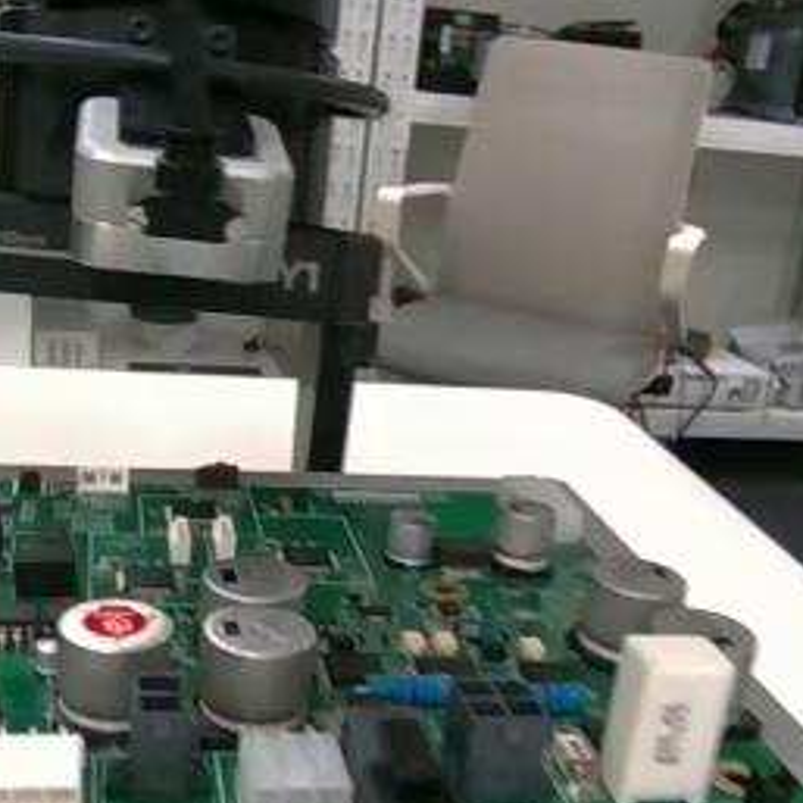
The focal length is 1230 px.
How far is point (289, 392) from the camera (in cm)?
90.8
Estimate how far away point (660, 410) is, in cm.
294.6
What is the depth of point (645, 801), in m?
0.19
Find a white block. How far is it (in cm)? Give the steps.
Pixel: (667, 723)
Edges: (650, 800), (685, 635)
Span in pixels = √((685 - 650)² + (800 - 635)²) = 169 px
True span ≈ 2.6 cm
Distance = focal length × true span / span in pixels = 1230 × 2.6 / 169 = 18.9 cm
